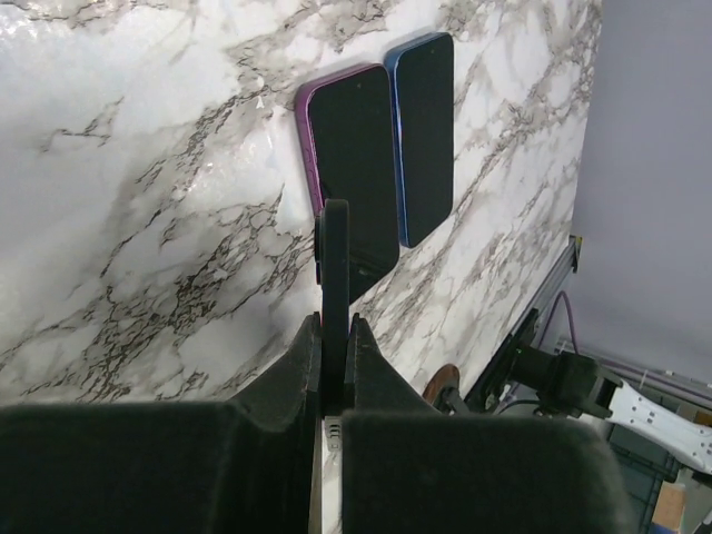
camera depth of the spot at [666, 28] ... 0.582 m
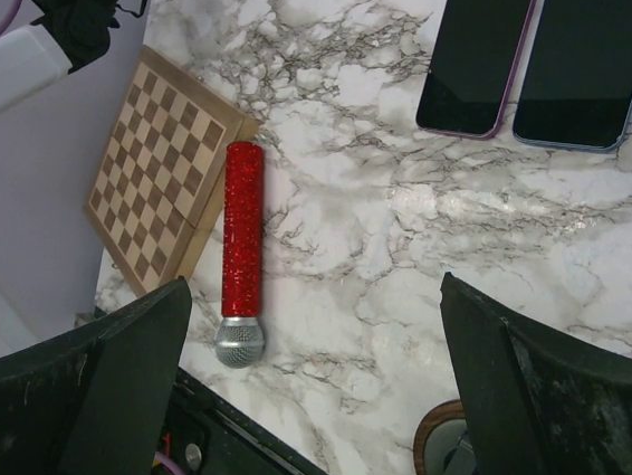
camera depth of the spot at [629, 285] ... 0.266 m
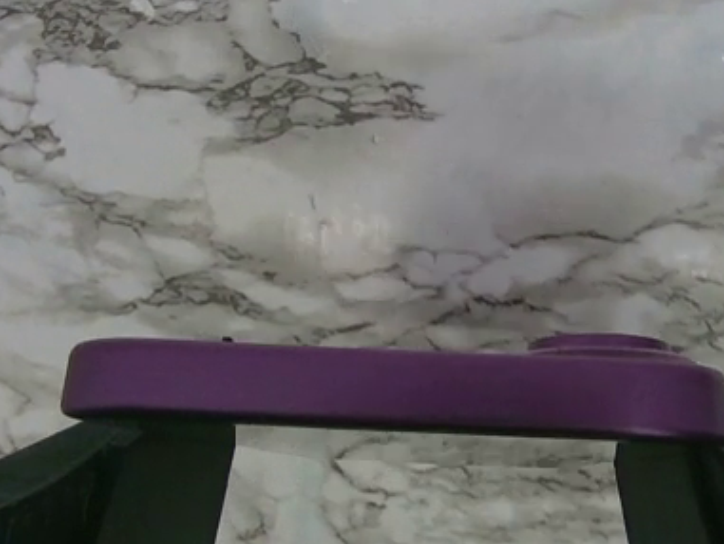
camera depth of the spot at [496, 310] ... 0.239 m
